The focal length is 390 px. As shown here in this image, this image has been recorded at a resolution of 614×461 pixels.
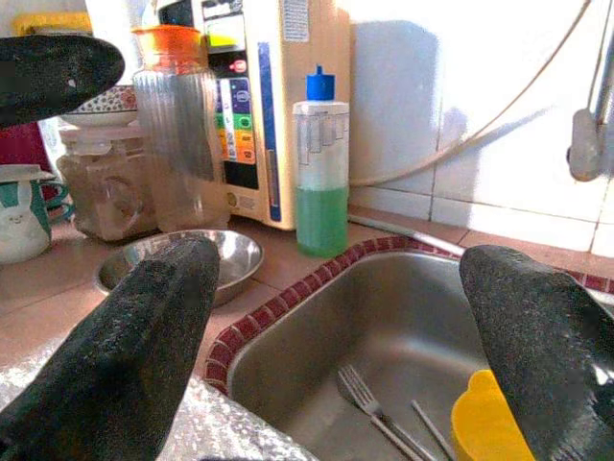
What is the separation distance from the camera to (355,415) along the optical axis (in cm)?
42.0

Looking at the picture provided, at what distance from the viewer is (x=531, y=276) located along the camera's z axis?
0.251 feet

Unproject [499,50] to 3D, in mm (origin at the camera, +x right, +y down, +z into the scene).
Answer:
(219, -197, 435)

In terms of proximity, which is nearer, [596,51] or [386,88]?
[596,51]

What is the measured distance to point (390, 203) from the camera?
1.891 ft

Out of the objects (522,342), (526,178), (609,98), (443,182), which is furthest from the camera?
(443,182)

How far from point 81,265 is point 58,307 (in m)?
0.092

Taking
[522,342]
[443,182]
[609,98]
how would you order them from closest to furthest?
[522,342], [609,98], [443,182]

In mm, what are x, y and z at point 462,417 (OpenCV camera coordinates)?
(147, 181, 360)

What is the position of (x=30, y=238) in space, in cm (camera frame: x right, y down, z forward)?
(-32.2, 1.6, 45.0)

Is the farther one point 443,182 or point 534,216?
point 443,182

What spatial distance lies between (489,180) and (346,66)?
0.234 metres

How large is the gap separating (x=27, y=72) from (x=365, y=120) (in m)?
0.465

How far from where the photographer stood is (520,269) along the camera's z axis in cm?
8.1

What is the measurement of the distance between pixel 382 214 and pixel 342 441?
308 millimetres

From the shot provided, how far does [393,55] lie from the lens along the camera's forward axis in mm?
511

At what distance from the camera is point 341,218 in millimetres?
438

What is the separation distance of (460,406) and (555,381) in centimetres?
35.6

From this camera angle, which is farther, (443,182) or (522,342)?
(443,182)

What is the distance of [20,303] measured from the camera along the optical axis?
375 millimetres

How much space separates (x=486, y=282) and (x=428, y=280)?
40.1 centimetres

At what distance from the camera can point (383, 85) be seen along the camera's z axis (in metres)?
0.532

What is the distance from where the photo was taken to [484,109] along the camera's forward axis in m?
0.462
